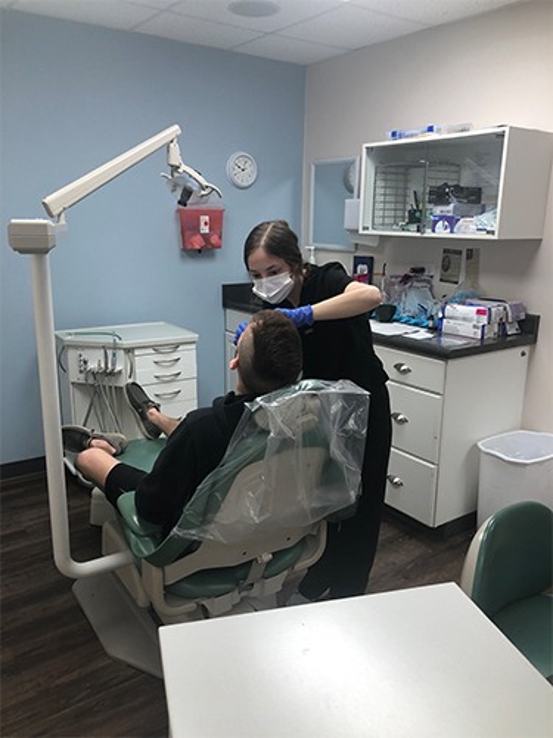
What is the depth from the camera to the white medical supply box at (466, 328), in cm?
261.1
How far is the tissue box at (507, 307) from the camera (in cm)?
263.7
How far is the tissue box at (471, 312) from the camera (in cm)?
258.8
